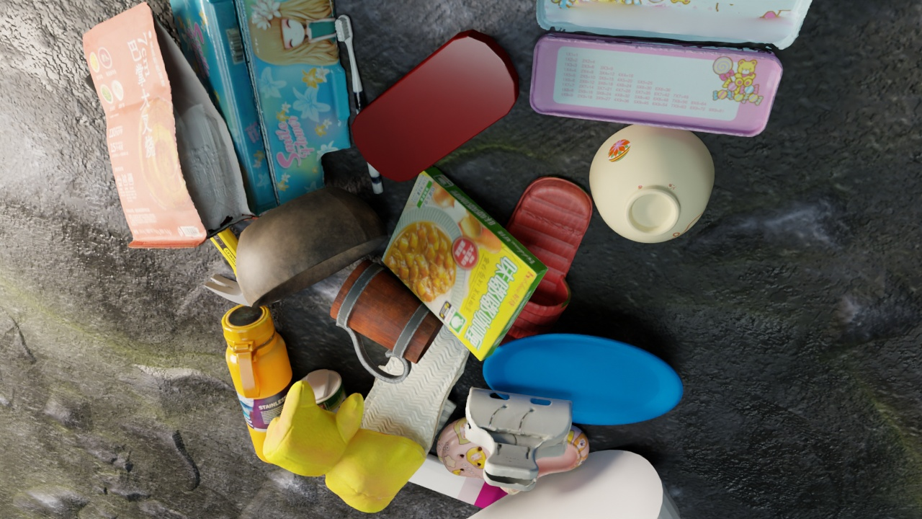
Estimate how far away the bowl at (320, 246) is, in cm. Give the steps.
Edges: (237, 281), (375, 212)
Real span across the line of sight ≈ 16.3 cm
Apparent span = sqrt((375 - 237)^2 + (281 - 212)^2) = 154 px
Focal length ≈ 660 px
Distance = focal length * real span / apparent span = 660 * 16.3 / 154 = 69.9 cm
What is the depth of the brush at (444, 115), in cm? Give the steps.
Edges: (368, 162), (507, 54)
Real span across the line of sight ≈ 17.0 cm
Apparent span = sqrt((507 - 368)^2 + (162 - 54)^2) = 176 px
Distance = focal length * real span / apparent span = 660 * 17.0 / 176 = 63.8 cm
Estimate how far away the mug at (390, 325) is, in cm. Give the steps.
Edges: (343, 284), (420, 359)
Real span across the line of sight ≈ 12.3 cm
Apparent span = sqrt((420 - 343)^2 + (359 - 284)^2) = 107 px
Distance = focal length * real span / apparent span = 660 * 12.3 / 107 = 75.9 cm
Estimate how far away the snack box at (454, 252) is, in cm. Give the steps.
Edges: (402, 209), (517, 314)
Real span across the line of sight ≈ 16.4 cm
Apparent span = sqrt((517 - 402)^2 + (314 - 209)^2) = 156 px
Distance = focal length * real span / apparent span = 660 * 16.4 / 156 = 69.4 cm
